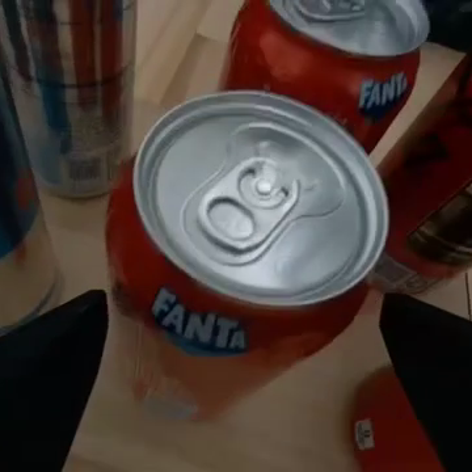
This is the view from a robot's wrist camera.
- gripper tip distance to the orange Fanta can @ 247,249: 3.5 cm
